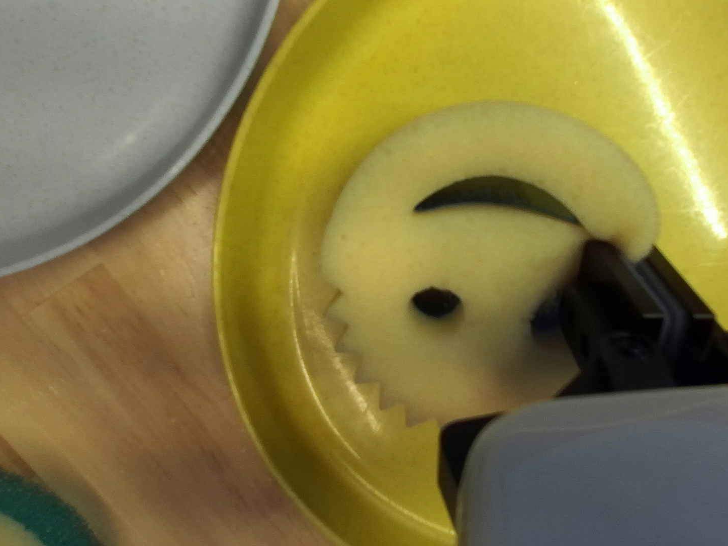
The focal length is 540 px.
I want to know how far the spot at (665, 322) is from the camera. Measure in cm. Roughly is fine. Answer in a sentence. The picture puts the spot at (665, 322) at a depth of 11 cm.
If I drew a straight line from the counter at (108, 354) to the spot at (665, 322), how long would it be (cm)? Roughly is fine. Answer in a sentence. The Euclidean distance from the counter at (108, 354) to the spot at (665, 322) measures 18 cm.
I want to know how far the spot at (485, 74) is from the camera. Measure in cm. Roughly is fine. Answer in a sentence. The camera sees the spot at (485, 74) at a depth of 18 cm.
